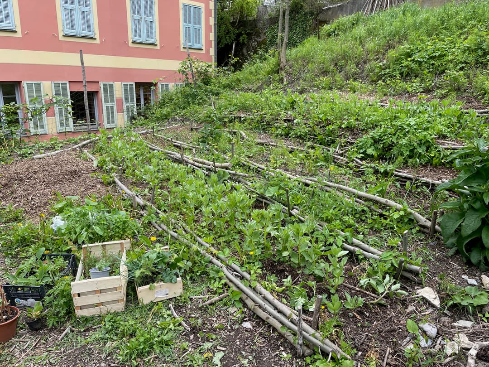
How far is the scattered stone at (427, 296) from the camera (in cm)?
310.2
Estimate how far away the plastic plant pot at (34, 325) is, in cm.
284.0
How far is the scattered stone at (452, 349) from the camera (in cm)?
260.5
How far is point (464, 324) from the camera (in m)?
2.82
